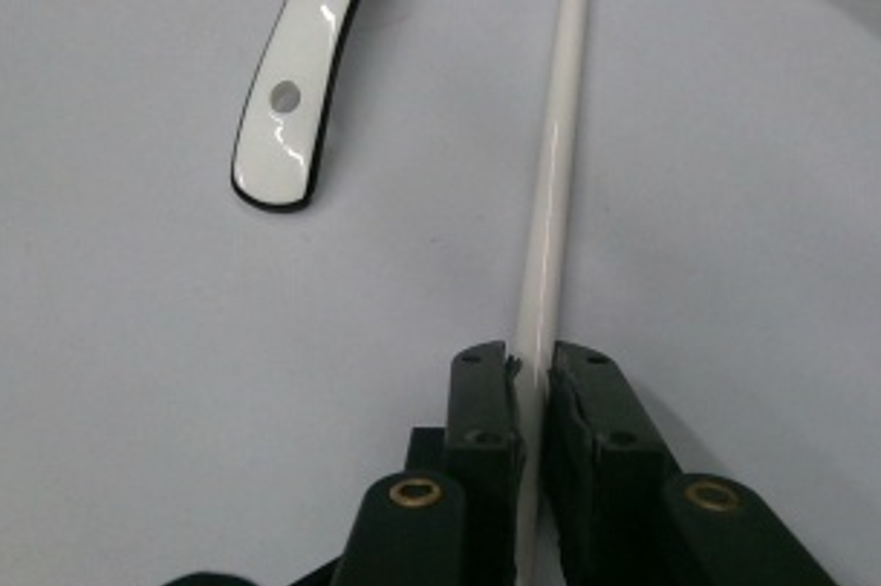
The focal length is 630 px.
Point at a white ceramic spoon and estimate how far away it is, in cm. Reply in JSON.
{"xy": [287, 116], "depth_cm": 12.4}
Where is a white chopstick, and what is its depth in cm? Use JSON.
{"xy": [556, 203], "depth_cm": 11.7}
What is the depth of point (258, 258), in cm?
11.8
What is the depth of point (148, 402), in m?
0.11
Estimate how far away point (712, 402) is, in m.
0.10
